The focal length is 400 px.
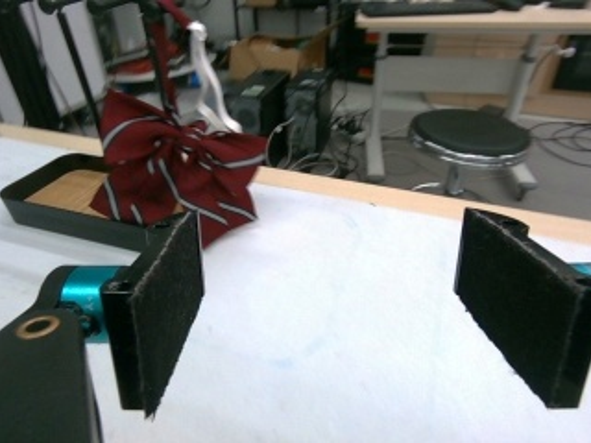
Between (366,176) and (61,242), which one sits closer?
(61,242)

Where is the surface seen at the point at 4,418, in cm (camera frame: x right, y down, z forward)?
(-3.4, 2.3, 4.5)

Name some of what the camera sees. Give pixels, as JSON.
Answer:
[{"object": "bow tie", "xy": [174, 170]}]

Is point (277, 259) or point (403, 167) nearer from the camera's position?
point (277, 259)

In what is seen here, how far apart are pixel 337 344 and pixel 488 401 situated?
0.091 meters

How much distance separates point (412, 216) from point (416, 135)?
83.4cm

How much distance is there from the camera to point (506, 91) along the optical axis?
179.8cm

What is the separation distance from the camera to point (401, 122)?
2.248 meters

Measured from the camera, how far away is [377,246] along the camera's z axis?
0.340 m

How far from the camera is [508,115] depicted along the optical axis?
1795 mm

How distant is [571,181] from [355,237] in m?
1.854

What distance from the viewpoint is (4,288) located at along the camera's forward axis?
1.012 feet

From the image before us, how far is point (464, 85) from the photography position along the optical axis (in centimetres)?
181.0

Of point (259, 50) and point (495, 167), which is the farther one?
point (259, 50)

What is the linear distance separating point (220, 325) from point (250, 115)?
4.653 feet

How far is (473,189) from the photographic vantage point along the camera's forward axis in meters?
1.686

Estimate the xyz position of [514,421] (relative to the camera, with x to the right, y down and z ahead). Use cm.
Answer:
(11.7, 10.8, 21.7)

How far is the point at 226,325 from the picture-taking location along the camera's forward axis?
27.5cm
